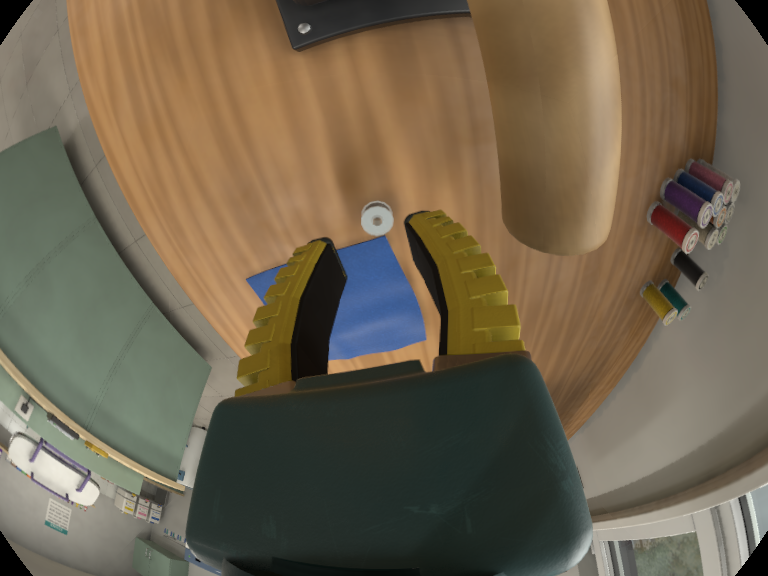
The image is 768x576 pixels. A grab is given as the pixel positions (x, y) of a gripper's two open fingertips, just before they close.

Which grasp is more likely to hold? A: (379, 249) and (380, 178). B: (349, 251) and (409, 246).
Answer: A

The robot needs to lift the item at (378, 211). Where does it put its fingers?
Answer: [[345, 218], [410, 214]]

